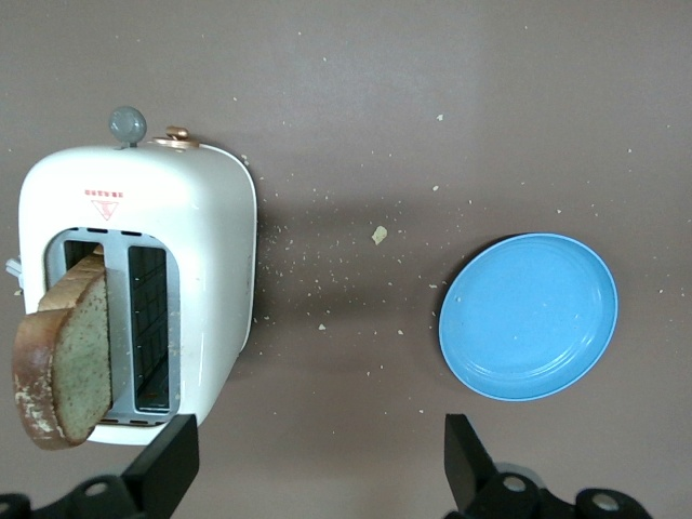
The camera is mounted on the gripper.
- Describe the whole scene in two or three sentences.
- A white two-slot toaster stands on the left of a grey-brown surface, with a slice of bread sticking out of one slot and the other slot empty. An empty blue plate lies to the right, and crumbs are scattered across the surface. Two black gripper fingers reach in from the bottom edge.
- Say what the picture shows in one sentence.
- A slice of bread sits in one slot of a white toaster, with a blue plate and scattered crumbs on the grey-brown surface beside it.
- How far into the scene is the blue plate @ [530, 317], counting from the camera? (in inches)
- I'd estimate 18.6 inches.
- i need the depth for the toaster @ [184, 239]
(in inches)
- The camera is 10.8 inches from the toaster @ [184, 239].
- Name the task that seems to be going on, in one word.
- Toasting
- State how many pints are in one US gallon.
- Eight pints
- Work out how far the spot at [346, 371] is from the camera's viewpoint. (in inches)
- That's 19.2 inches.
